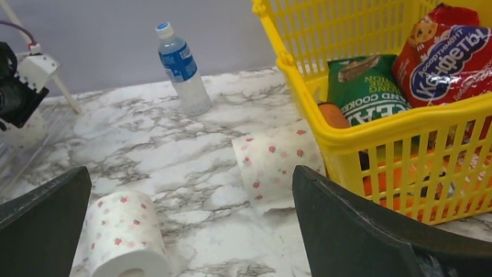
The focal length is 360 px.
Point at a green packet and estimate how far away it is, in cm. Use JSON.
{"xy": [364, 89], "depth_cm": 57.3}
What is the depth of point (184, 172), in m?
0.680
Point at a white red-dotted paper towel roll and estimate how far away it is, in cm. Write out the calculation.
Location: (268, 154)
Endpoints: (270, 130), (292, 206)
Span in the image = √((292 − 270)² + (206 − 130)²) = 79 px
Real span ≈ 11.5 cm
Distance = focal length × real span / span in the image = 360 × 11.5 / 79 = 52.4 cm
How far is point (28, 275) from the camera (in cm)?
9.8
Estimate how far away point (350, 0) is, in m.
0.665
